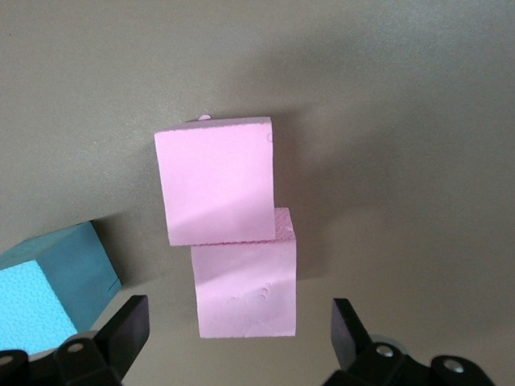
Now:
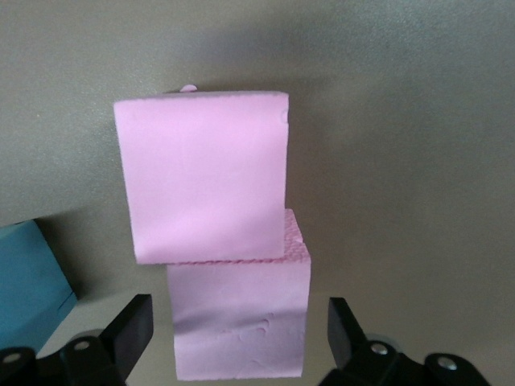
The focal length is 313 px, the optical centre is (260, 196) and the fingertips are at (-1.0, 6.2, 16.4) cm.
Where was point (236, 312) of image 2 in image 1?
[242, 282]
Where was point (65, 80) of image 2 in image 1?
[115, 116]
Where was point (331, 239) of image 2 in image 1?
[322, 231]
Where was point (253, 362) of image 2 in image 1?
[257, 323]
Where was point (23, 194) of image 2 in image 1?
[83, 201]
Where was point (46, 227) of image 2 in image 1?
[98, 227]
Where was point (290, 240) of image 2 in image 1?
[283, 228]
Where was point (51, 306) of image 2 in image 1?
[103, 289]
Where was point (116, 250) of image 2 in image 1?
[151, 244]
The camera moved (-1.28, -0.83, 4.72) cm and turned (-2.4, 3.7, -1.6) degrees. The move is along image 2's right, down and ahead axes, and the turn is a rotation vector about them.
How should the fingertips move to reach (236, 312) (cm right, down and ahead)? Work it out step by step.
Same point in image 1: (242, 282)
Lens distortion: small
Without the rotation = (242, 282) rotated by (2.4, -3.7, 1.6) degrees = (220, 268)
Disparity in y = 268 - 312 = -44 px
Pixels from centre = 268 - 196 = 72 px
Depth = (focal length * move down - pixels from centre * move ahead) / disparity = (313 * (-0.83) - 72 * 4.72) / (-44) = (-259.79 - 339.84) / (-44) = -599.63 / (-44) = 13.6 cm
Right of the camera = (x - centre x) * depth / focal length = (236 - 260) * 13.6 / 313 = -1.0 cm
Down from the camera = (y - centre y) * depth / focal length = (312 - 196) * 13.6 / 313 = 5.0 cm
From the fingertips = (right, down, depth) - fingertips = (-1.0, 5.0, 13.6) - (-1.0, 6.2, 16.4) = (0.0, -1.2, -2.8) cm
Between the fingers? maybe
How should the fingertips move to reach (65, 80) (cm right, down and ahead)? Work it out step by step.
Same point in image 1: (115, 116)
Lens distortion: small, but the point shifts too little to triangulate reliably
Estimated depth ~ 15.6 cm
Right of the camera = (x - centre x) * depth / focal length = (65 - 260) * 15.6 / 313 = -9.7 cm
Down from the camera = (y - centre y) * depth / focal length = (80 - 196) * 15.6 / 313 = -5.8 cm
From the fingertips = (right, down, depth) - fingertips = (-9.7, -5.8, 15.6) - (-1.0, 6.2, 16.4) = (-8.7, -12.0, -0.8) cm
Between the fingers? no
